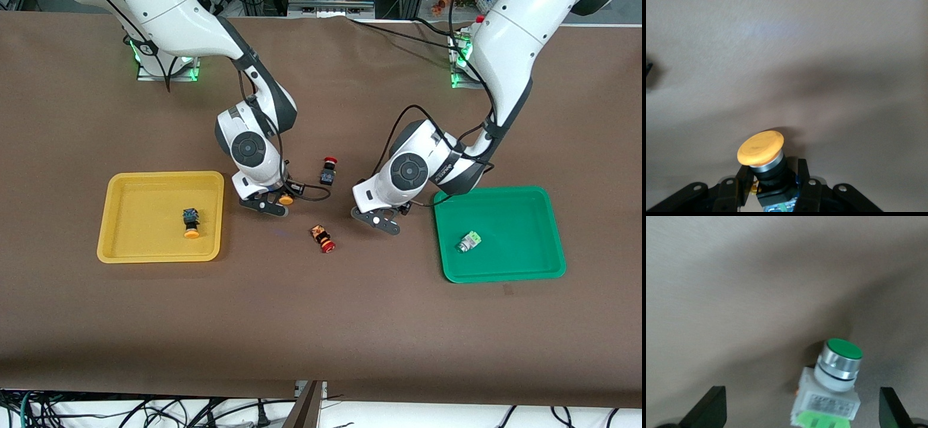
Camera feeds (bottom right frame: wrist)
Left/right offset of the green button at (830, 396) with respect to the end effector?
1.7 cm to the right

